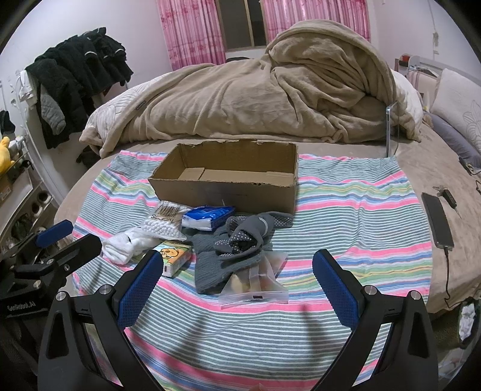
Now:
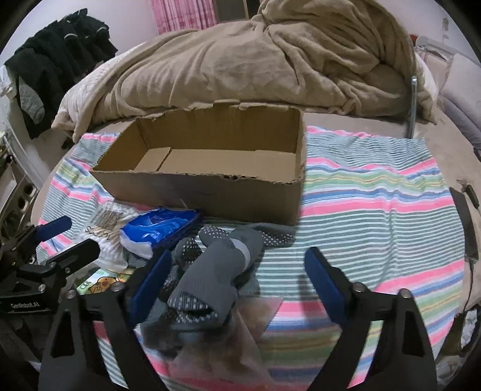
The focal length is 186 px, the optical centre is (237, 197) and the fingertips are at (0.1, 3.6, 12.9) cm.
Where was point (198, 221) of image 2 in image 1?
[233, 213]
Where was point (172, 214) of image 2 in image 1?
[217, 207]
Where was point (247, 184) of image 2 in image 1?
[266, 188]
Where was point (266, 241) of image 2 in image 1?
[275, 223]
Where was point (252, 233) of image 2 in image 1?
[268, 216]
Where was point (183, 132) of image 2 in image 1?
[215, 158]
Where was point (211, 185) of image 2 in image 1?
[246, 189]
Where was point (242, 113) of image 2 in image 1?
[259, 147]
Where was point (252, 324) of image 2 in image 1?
[271, 264]
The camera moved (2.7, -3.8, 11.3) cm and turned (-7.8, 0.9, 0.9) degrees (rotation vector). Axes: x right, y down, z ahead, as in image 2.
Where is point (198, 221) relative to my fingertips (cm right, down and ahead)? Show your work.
In image 1: (233, 213)
Lens distortion: small
Corrected for the turn = (233, 213) rotated by (7.8, -0.9, -0.9) degrees = (230, 188)
Parallax in y = 188 - 221 = -33 px
Pixels from centre = 188 - 197 = -9 px
Depth = (focal length × move down - pixels from centre × move ahead) / parallax = (186 × (-3.8) - (-9) × 11.3) / (-33) = (-706.8 - (-101.7)) / (-33) = -605.1 / (-33) = 18.3 cm
Right of the camera ≈ -4.0 cm
Down from the camera ≈ 2.4 cm
From the fingertips = (right, down, depth) - fingertips = (-4.0, 2.4, 18.3) - (0.1, 3.6, 12.9) = (-4.1, -1.2, 5.4) cm
Would closing now pinch that exact spot? no
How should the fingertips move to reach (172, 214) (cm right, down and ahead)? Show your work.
In image 1: (217, 207)
Lens distortion: small
Corrected for the turn = (217, 207) rotated by (7.8, -0.9, -0.9) degrees = (214, 182)
Parallax in x = 214 - 172 = 42 px
Pixels from centre = 214 - 237 = -23 px
Depth = (focal length × move right - pixels from centre × move ahead) / parallax = (186 × 2.7 - (-23) × 11.3) / 42 = (502.2 - (-259.9)) / 42 = 762.1 / 42 = 18.1 cm
Right of the camera ≈ -6.7 cm
Down from the camera ≈ 1.7 cm
From the fingertips = (right, down, depth) - fingertips = (-6.7, 1.7, 18.1) - (0.1, 3.6, 12.9) = (-6.8, -1.9, 5.2) cm
Would closing now pinch that exact spot? no
